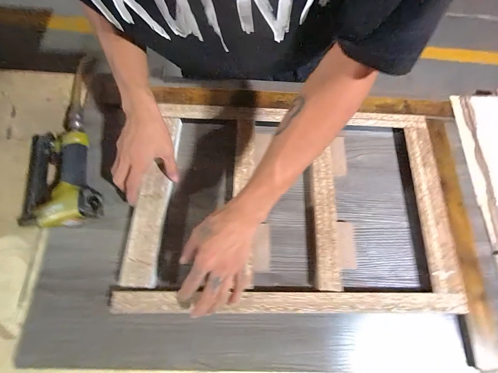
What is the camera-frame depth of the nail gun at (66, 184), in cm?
46.3
